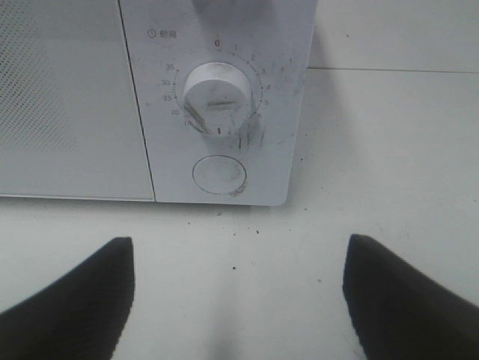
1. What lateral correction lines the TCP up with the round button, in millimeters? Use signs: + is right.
-10
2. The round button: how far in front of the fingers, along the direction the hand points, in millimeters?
128
